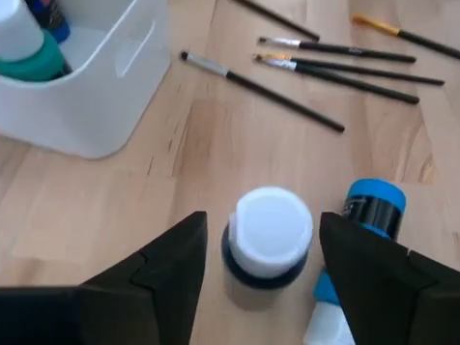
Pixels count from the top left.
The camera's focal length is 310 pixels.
[request] To close the horizontal gap between the bottle located at [20, 44] and the gripper by moving only the gripper, should it be shifted right or left?
[reply] Left.
[request] Compared with the left side of the image, does the right side show less or more of the bottle located at [20, 44]?
[reply] Less.
